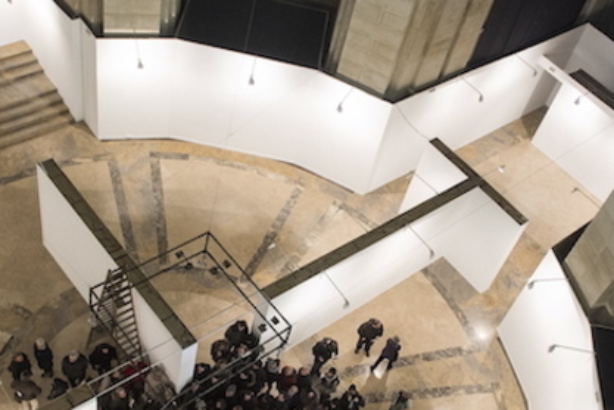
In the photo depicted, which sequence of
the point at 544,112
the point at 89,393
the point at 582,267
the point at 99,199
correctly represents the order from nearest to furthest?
the point at 89,393 → the point at 582,267 → the point at 99,199 → the point at 544,112

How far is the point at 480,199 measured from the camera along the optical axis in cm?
1516

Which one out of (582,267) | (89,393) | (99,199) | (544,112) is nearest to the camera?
(89,393)

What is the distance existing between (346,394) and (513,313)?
4124 mm

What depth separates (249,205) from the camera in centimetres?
1724

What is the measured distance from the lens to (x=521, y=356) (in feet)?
50.9

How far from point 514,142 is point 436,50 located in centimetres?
487

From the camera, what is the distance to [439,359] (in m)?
15.7

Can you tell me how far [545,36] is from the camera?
1884 centimetres

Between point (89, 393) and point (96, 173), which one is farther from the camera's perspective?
point (96, 173)

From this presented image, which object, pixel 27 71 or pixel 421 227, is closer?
pixel 421 227

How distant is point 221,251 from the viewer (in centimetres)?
1637

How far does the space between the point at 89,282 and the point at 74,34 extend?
5.04 m

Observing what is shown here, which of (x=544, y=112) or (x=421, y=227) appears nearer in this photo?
(x=421, y=227)

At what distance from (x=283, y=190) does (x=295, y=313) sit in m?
4.53

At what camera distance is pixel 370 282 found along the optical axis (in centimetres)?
1493

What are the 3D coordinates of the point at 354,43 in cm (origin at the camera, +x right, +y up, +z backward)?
(90, 305, -1602)

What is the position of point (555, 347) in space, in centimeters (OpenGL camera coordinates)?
(434, -248, -1433)

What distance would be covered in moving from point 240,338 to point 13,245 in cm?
509

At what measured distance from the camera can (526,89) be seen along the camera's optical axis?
786 inches

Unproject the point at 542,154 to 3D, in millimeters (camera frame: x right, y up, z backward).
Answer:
(5648, 1218, -19902)

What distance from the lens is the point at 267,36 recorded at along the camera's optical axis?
16760 mm

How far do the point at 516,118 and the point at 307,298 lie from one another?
375 inches
